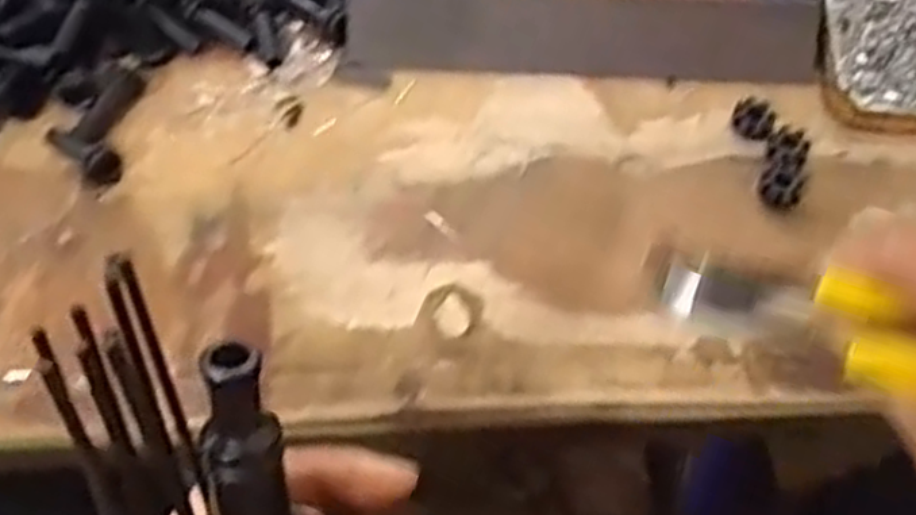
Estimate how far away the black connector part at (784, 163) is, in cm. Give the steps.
Edges: (794, 128), (777, 212)
Physical size ≈ 3.8 cm
Size in the image = √((794 − 777)² + (212 − 128)²) = 86 px
Focal length ≈ 980 px
Depth = focal length × physical size ÷ size in the image = 980 × 3.8 ÷ 86 = 43.3 cm
